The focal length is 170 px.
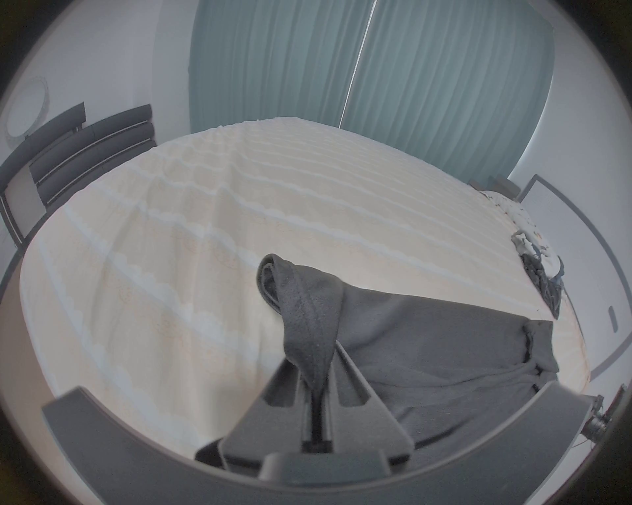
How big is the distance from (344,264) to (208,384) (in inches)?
6.25

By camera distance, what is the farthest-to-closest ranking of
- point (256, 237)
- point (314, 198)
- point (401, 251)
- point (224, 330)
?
point (314, 198) > point (401, 251) > point (256, 237) > point (224, 330)

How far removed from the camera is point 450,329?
16.1 cm

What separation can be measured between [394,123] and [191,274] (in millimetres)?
1630

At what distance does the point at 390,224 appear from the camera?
260 mm

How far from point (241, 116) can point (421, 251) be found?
1900 millimetres

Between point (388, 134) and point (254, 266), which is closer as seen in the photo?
point (254, 266)

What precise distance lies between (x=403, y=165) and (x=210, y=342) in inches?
31.45

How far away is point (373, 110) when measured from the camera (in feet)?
3.53

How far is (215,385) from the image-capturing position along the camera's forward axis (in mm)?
84

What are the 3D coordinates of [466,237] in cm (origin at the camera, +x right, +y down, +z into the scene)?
(35.1, -3.4, 31.6)

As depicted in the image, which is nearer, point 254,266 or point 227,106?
point 254,266

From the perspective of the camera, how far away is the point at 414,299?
171mm

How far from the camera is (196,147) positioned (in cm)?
32.0

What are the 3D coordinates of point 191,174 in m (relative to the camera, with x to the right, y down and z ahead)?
(-0.207, -0.131, 0.231)

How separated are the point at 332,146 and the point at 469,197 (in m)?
0.74

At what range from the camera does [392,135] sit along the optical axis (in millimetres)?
1175

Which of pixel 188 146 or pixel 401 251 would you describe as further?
pixel 188 146

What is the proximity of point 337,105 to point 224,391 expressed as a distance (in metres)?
1.64

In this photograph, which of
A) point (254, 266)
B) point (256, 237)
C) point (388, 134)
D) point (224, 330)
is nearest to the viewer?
point (224, 330)

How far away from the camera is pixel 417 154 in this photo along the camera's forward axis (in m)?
1.23

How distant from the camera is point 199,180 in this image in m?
0.22

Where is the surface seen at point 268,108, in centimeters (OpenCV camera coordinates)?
(-41.8, -129.1, 121.5)
